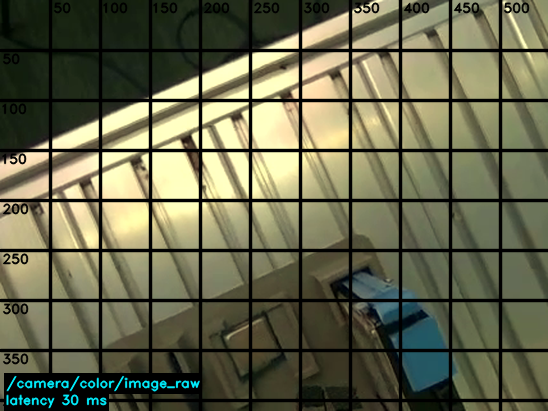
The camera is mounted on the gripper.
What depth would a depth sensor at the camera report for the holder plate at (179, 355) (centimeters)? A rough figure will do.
34
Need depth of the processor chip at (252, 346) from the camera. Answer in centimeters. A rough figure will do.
35
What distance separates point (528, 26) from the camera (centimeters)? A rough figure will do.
38
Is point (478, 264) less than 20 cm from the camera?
no
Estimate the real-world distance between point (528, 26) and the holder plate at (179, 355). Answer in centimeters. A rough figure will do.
35
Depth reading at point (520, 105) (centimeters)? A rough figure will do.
38
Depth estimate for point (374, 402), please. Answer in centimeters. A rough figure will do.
35
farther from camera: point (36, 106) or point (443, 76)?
point (36, 106)
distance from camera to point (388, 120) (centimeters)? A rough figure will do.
38
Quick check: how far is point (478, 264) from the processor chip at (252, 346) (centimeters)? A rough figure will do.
18
